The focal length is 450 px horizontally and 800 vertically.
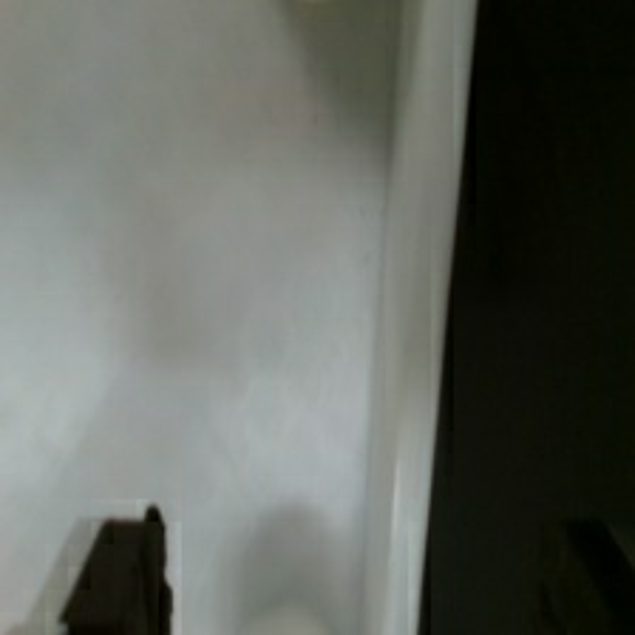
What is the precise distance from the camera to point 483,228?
0.101m

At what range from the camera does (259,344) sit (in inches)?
4.12

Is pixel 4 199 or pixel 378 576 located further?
pixel 378 576

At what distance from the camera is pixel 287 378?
4.20 inches

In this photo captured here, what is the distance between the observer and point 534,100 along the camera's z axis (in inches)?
3.76

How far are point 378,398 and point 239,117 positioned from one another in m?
0.049

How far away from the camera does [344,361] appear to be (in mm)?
106

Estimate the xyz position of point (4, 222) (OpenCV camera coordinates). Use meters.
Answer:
(-0.069, -0.011, 0.098)

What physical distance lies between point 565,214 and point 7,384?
131 mm

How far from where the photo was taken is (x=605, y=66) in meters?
0.094

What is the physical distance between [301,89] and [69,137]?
0.049 metres

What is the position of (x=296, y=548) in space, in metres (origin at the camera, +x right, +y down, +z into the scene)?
(-0.007, 0.035, 0.117)

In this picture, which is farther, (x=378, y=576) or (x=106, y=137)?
(x=378, y=576)

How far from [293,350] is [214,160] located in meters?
0.030

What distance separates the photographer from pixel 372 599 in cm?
12.1

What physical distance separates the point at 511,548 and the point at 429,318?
45mm

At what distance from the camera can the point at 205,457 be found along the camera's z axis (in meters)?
0.110

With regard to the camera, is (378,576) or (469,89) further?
(378,576)

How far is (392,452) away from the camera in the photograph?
0.367 feet

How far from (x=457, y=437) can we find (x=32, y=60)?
0.106 m

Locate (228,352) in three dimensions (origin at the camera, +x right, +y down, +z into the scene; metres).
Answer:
(-0.022, 0.005, 0.105)
